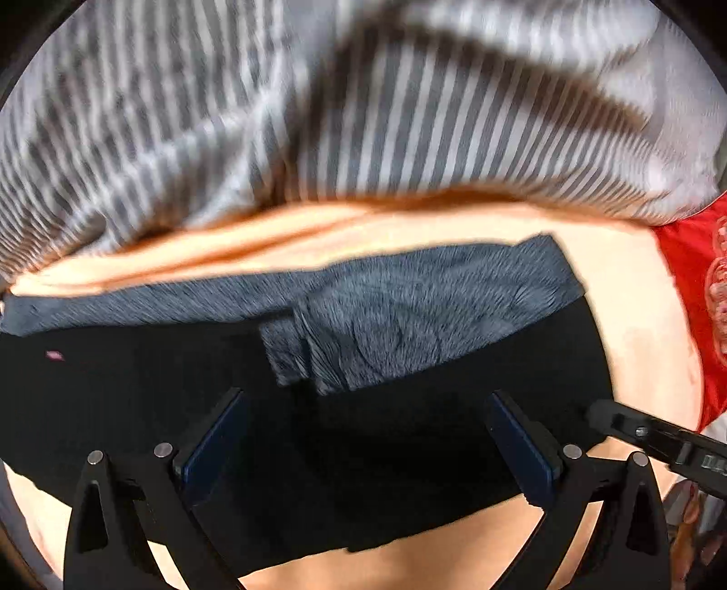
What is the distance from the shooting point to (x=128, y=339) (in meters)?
0.171

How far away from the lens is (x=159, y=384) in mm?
167

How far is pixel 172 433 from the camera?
157 mm

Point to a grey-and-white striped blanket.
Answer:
(364, 114)

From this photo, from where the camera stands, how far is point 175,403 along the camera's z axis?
0.541 ft

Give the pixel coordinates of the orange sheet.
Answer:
(455, 227)

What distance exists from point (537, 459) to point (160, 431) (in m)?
0.232

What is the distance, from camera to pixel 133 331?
17.4 cm

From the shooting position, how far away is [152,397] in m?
0.163

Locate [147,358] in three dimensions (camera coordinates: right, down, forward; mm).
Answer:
(-173, 42, 171)

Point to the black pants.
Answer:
[386,463]

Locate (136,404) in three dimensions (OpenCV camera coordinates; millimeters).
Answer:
(-183, 79, 158)

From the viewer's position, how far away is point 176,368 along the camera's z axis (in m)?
0.173

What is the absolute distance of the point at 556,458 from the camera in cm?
5.7
